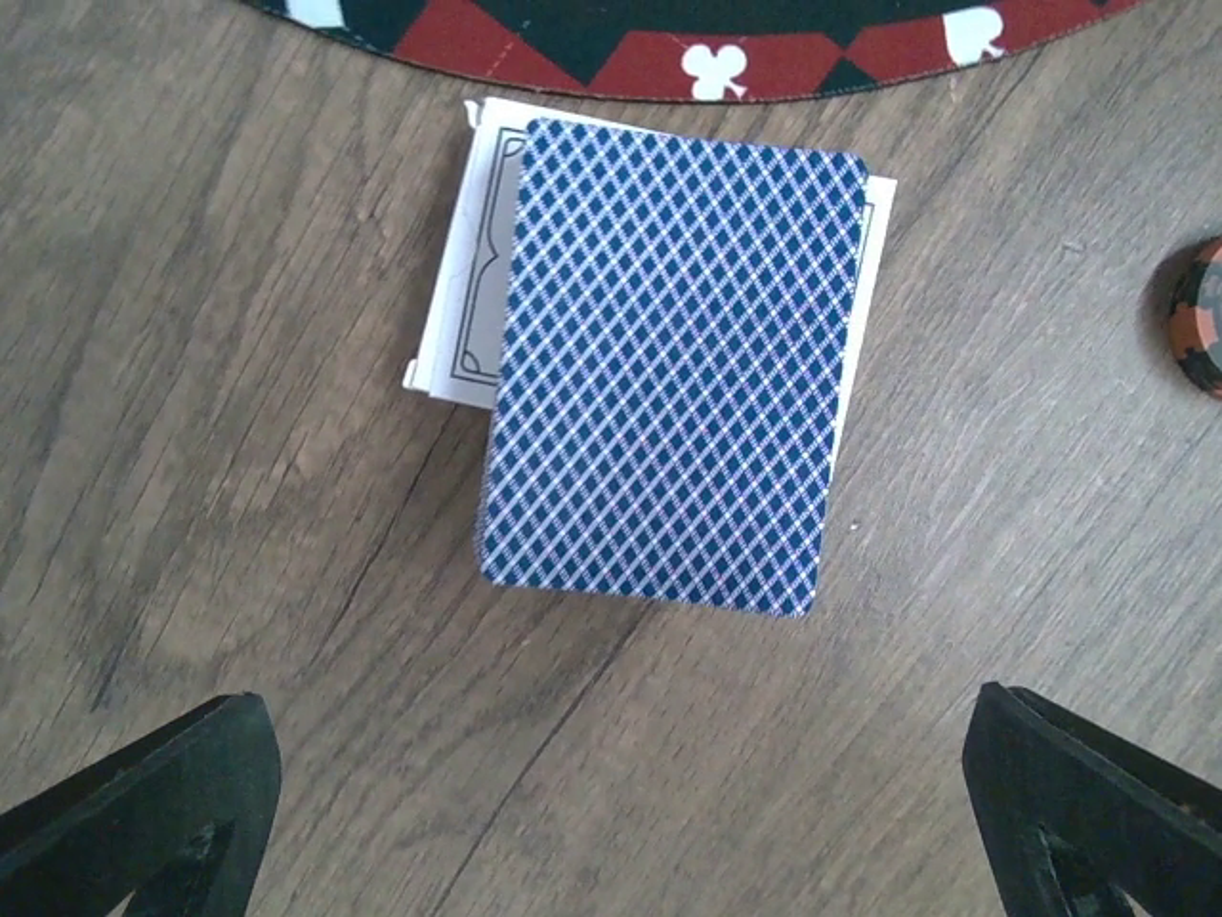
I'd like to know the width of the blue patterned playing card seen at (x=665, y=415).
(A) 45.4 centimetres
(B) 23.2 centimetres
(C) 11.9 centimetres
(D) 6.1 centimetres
(D)
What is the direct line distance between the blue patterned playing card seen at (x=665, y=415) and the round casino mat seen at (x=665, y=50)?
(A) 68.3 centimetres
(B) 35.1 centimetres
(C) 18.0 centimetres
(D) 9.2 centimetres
(D)
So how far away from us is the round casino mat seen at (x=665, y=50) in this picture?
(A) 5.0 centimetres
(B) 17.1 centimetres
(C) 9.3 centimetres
(B)
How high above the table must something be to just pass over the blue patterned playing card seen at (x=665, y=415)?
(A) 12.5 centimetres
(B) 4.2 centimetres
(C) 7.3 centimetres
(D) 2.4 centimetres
(B)
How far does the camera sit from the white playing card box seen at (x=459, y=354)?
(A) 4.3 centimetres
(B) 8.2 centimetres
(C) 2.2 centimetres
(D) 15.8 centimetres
(D)
